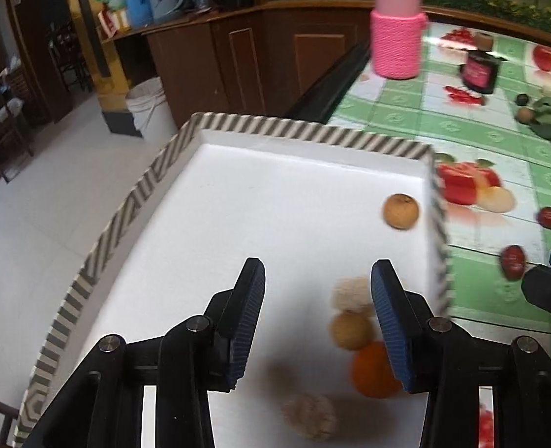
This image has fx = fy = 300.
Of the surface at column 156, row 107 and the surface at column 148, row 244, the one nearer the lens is the surface at column 148, row 244.
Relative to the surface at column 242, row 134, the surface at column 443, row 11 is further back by five hundred thirty-five millimetres.
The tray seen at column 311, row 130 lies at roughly two hundred fifty-three millimetres from the camera.
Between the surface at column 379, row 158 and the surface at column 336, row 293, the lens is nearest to the surface at column 336, row 293.
